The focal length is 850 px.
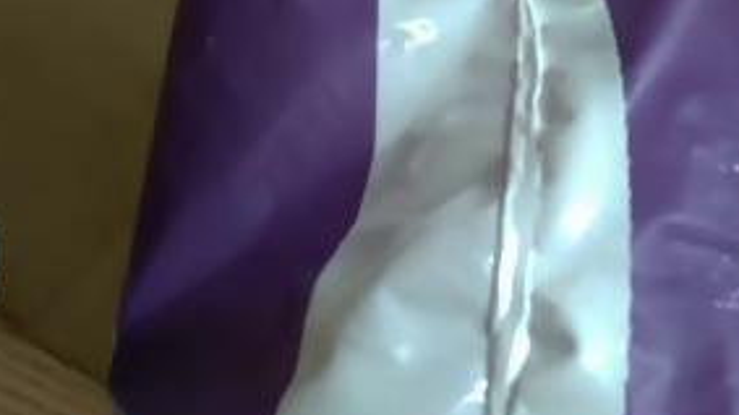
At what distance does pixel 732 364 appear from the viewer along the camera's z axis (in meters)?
0.06

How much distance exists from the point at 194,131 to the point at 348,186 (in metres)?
0.01

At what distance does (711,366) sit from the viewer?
0.207 ft

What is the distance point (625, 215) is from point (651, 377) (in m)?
0.01

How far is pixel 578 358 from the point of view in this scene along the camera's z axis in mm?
60

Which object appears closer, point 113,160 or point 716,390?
point 716,390

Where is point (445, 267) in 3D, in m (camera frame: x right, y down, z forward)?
(0.005, 0.004, 0.061)

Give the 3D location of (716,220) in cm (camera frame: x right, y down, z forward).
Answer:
(2.8, 0.1, 6.6)

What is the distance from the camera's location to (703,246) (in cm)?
6.6

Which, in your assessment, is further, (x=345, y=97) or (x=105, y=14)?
(x=105, y=14)

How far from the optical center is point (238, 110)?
71 mm

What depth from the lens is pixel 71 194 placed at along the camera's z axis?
333 mm

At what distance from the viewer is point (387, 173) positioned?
66 mm

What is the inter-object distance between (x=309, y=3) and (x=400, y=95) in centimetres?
1.1

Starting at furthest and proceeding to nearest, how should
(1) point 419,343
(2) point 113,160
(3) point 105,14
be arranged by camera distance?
(2) point 113,160 → (3) point 105,14 → (1) point 419,343

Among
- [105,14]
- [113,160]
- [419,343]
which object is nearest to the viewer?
[419,343]

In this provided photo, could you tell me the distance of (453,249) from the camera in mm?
61

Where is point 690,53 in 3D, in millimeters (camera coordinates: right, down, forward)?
(26, -13, 69)

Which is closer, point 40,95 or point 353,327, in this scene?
point 353,327

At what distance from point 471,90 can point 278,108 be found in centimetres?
1.6

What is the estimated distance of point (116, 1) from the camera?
289 millimetres

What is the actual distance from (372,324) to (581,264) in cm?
1.6

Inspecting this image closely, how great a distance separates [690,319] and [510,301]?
0.01 metres
